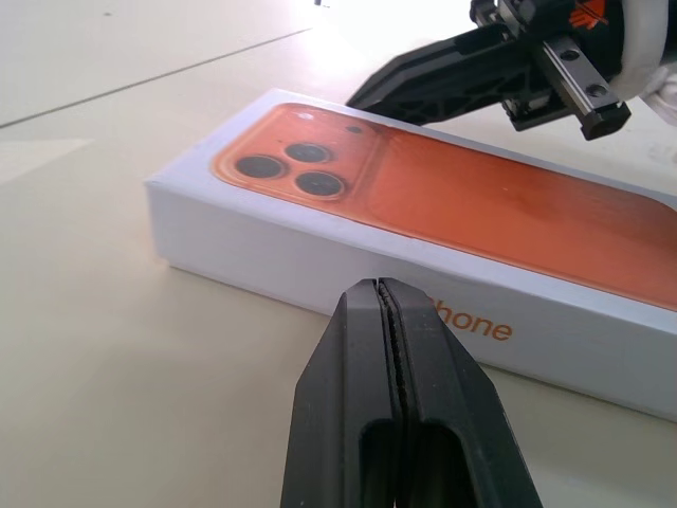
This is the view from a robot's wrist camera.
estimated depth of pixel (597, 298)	101 millimetres.
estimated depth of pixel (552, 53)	144 millimetres.
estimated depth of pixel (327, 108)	169 millimetres.
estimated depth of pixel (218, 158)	124 millimetres.
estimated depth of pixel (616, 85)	161 millimetres.
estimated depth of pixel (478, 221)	118 millimetres.
